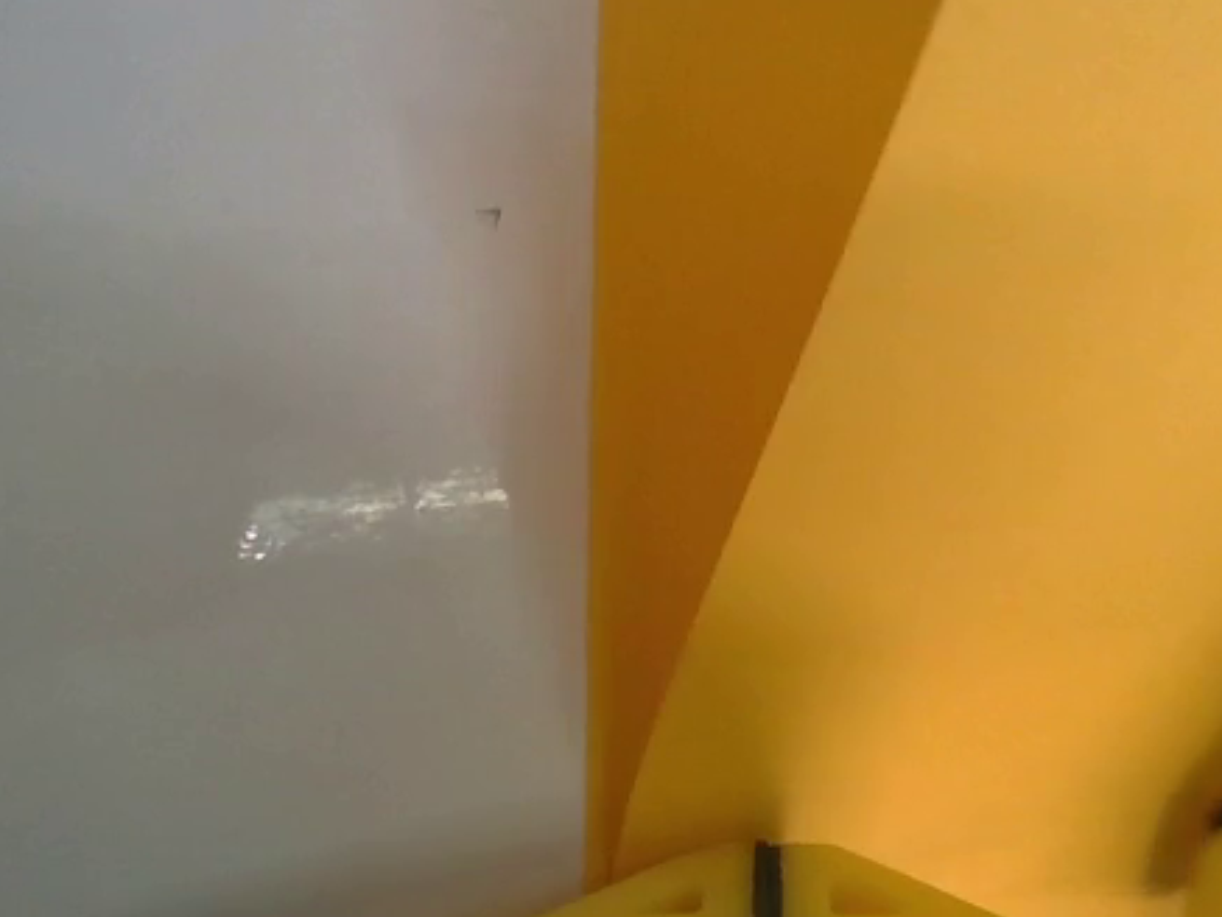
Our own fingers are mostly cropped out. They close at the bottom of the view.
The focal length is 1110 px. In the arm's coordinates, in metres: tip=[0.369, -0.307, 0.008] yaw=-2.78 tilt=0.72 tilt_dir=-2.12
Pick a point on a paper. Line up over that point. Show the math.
Paper: at (1091, 381)
Going straight down, the gripper lands at: (748, 887)
Gap right in the picture ~ 0.025 m
Gap up in the picture ~ 0.044 m
Picture right, in the arm's axes = (cos(yaw), sin(yaw)) = (cos(-2.78), sin(-2.78)) = (-0.935, -0.354)
Picture up, in the arm's axes = (-sin(yaw), cos(yaw)) = (0.354, -0.935)
Move = gap right * picture right + gap up * picture up = 0.025 * (-0.935, -0.354) + 0.044 * (0.354, -0.935) = (-0.008, -0.050) m
Goal = tip + move = (0.369, -0.307) + (-0.008, -0.050) = (0.361, -0.357) m
Length of the move = sqrt((-0.008)**2 + (-0.050)**2) = 0.051 m
Lined up before the move (within 0.02 m)? 0.051 >= 0.02, so no
